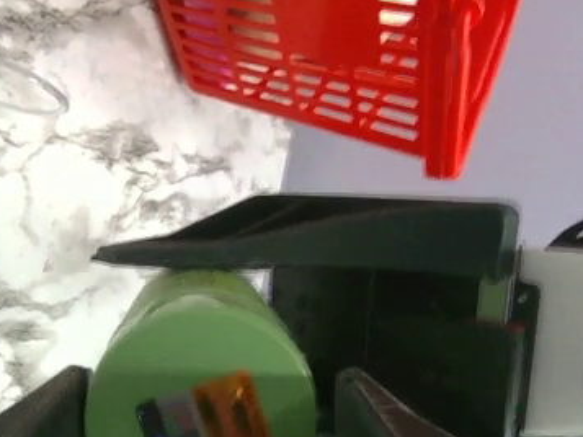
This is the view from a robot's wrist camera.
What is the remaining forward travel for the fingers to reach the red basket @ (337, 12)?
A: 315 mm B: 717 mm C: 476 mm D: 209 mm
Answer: A
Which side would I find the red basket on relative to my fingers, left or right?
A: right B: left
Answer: A
